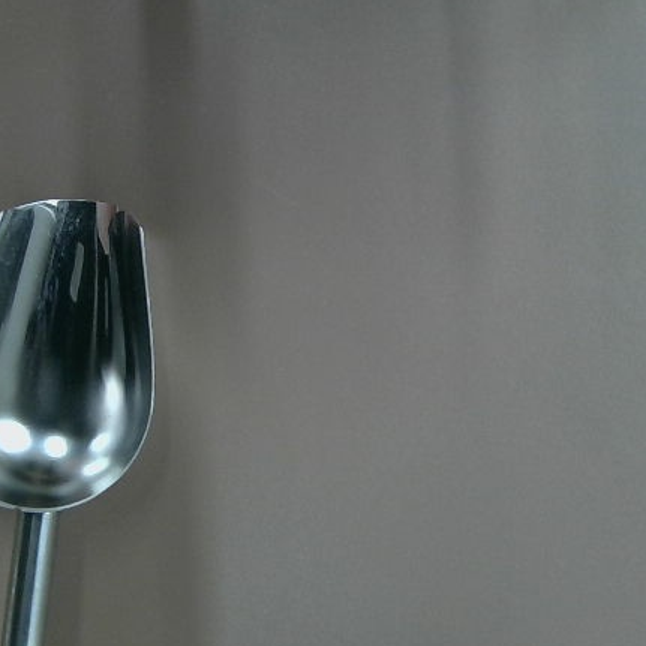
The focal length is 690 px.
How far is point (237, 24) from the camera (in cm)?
34.8
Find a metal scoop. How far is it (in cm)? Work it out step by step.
Position in the image: (51, 357)
Edge pixels: (45, 201), (45, 603)
Size in pixels = 603 - 201 = 402 px
Physical size ≈ 19.0 cm
Depth = focal length × physical size / size in pixels = 690 × 19.0 / 402 = 32.6 cm
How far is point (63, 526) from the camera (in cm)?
36.1
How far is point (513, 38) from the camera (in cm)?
34.6
